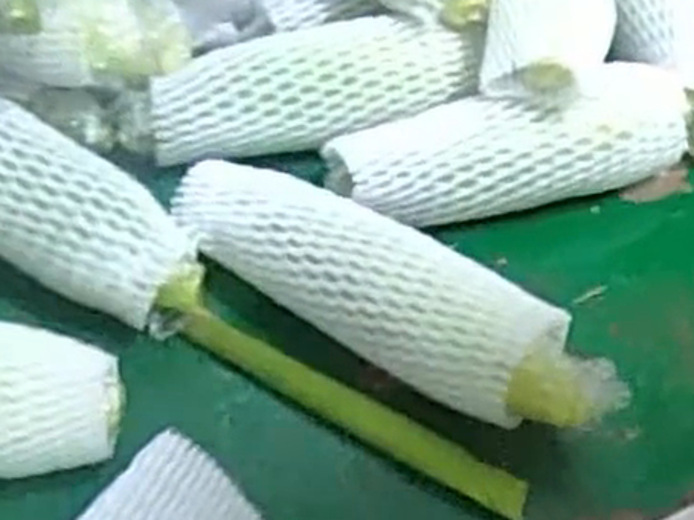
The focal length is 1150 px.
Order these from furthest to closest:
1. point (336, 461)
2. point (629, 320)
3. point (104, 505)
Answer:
point (629, 320) → point (336, 461) → point (104, 505)

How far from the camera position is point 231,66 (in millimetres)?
656

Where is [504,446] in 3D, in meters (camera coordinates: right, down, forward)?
(0.077, 0.091, 0.560)

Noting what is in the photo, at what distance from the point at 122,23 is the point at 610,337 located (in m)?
0.311

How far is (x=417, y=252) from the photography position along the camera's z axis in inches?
21.90

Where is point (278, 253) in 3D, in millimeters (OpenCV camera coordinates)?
(-35, -3, 584)

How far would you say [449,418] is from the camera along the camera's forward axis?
1.853 feet

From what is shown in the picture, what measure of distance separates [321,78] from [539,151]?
5.15 inches

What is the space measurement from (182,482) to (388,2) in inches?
12.59

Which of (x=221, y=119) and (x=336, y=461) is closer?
(x=336, y=461)

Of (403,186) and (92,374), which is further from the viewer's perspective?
(403,186)

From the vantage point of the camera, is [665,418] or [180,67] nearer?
[665,418]

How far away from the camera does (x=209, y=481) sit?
20.15 inches

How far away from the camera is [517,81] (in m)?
0.640

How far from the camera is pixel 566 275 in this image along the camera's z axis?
65.3 centimetres

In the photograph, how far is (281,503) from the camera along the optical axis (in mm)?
562

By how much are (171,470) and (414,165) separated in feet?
0.707

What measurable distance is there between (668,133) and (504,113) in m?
0.103

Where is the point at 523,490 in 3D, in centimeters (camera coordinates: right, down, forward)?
(8.4, 11.0, 54.4)

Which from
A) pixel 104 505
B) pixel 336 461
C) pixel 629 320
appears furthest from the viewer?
pixel 629 320

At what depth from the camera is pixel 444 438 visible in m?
0.561

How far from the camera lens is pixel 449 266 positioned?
0.556m

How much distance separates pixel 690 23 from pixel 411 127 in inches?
8.54
